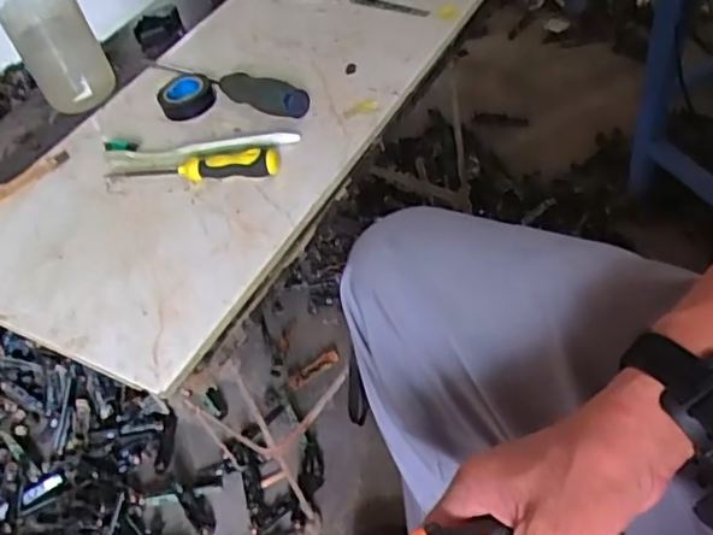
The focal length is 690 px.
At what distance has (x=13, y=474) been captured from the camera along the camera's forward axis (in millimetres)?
893

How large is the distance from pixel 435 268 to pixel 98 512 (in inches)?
24.52

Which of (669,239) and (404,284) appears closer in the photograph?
(404,284)

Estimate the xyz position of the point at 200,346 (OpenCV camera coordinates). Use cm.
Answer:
(-10.2, 5.1, 44.7)

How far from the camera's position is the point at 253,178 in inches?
21.27

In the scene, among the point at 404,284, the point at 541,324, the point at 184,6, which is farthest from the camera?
the point at 184,6

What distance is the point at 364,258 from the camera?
47.0 cm

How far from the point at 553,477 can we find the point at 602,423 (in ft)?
0.113

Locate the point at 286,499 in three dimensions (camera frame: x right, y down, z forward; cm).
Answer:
(-8.6, 28.2, 83.3)

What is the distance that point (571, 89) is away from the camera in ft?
3.849

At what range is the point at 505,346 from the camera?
0.407m

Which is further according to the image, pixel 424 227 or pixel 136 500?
pixel 136 500

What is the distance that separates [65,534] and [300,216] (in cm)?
57.6

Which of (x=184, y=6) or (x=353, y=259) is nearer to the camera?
(x=353, y=259)

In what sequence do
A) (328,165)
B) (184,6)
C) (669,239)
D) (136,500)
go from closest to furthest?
(328,165) → (184,6) → (136,500) → (669,239)

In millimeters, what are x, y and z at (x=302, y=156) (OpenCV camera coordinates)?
(-44, -91, 559)

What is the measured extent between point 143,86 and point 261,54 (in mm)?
119

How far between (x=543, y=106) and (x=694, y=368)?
3.088 ft

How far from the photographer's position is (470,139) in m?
1.175

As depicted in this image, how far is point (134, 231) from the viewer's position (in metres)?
0.539

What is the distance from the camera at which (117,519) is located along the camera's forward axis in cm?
83.7

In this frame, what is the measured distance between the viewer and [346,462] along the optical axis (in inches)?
32.96

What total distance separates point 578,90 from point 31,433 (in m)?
1.009
